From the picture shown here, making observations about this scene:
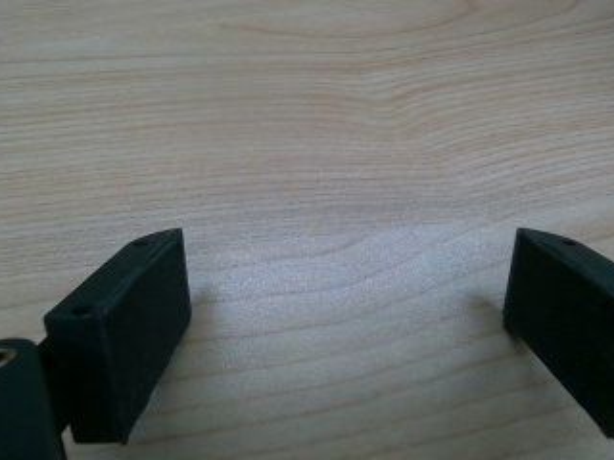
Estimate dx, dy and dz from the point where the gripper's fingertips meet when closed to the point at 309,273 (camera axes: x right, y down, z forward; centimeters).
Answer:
(-0.9, 0.4, -0.5)

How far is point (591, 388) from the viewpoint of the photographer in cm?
6.9

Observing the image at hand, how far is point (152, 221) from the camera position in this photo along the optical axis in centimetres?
11.6

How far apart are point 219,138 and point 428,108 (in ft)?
0.225

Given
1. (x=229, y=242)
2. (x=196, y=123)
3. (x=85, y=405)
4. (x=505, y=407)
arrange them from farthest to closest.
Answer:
(x=196, y=123) > (x=229, y=242) > (x=505, y=407) > (x=85, y=405)

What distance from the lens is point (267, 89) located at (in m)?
0.141

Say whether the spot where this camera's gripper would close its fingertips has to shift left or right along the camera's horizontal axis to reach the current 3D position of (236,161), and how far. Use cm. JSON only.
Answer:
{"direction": "left", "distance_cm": 3.1}

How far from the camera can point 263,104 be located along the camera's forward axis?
137 mm

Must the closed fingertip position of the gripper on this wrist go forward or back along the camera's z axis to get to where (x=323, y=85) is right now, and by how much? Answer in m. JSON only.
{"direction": "forward", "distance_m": 0.028}

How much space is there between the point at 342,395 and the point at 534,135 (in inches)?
3.93

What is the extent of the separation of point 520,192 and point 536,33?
0.075 metres

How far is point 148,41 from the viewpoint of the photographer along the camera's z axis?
15.2 cm

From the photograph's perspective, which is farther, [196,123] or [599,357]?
[196,123]

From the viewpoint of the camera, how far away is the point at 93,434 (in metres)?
0.065

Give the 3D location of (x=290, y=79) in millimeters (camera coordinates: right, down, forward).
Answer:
(-6, -52, 143)

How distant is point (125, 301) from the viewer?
66mm

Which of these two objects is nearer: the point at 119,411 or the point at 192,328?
the point at 119,411

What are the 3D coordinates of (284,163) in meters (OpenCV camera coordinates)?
(-0.007, -0.020, 0.125)

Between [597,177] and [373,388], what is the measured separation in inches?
3.65

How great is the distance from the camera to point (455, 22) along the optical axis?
15.7cm

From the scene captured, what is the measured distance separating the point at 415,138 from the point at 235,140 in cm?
5.6

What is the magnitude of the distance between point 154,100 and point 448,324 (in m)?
0.114

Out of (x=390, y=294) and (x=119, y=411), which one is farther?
(x=390, y=294)

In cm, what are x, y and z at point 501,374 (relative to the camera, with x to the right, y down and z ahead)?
(4.5, 3.4, 9.6)

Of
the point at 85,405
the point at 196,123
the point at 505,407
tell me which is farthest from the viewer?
the point at 196,123

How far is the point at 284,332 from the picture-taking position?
10.1 centimetres

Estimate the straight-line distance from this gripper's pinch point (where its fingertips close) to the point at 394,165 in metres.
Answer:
0.034
